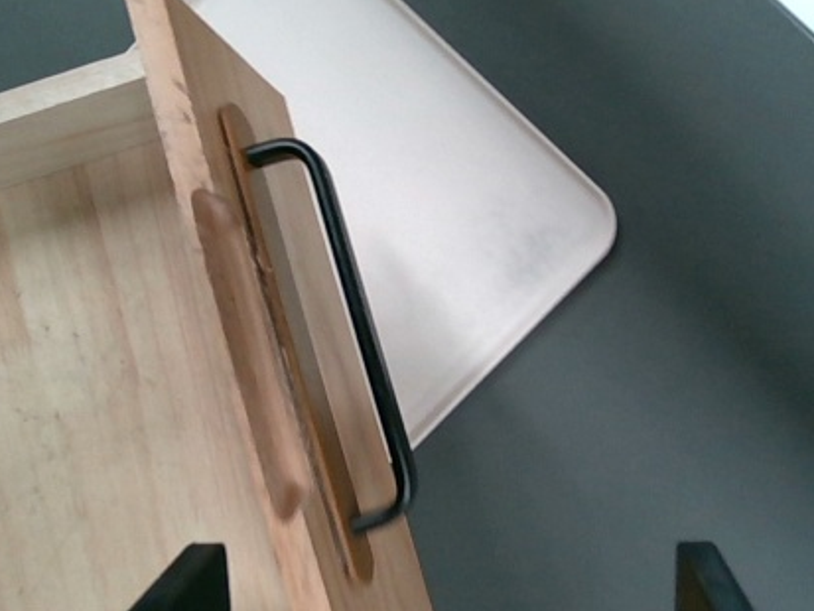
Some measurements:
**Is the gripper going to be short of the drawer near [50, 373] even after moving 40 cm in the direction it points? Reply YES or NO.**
NO.

